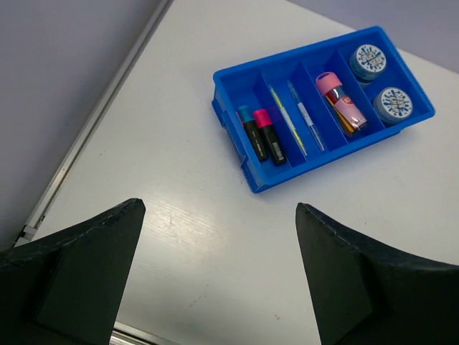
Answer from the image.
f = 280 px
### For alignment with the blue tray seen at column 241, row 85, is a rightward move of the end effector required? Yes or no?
Yes

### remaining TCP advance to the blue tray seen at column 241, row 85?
35.7 centimeters

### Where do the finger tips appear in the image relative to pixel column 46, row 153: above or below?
Below

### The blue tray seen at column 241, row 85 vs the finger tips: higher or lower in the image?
Higher

